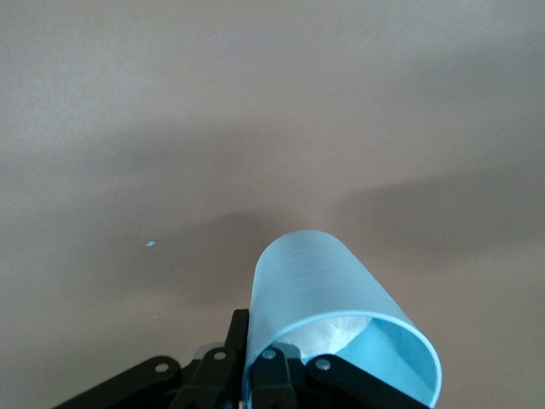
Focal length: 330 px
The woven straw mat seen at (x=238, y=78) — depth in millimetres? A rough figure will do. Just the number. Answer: No woven straw mat in view.
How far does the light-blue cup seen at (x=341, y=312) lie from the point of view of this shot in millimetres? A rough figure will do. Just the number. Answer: 113
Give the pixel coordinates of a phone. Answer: Not visible.
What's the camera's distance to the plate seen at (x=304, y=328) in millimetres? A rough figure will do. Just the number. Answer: Not found.
